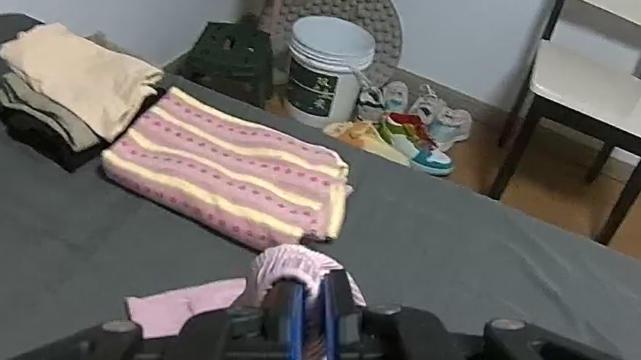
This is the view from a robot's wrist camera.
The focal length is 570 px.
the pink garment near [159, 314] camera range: 54 centimeters
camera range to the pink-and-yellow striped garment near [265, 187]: 67 centimeters
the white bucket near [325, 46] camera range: 163 centimeters
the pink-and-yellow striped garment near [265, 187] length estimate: 30 centimeters
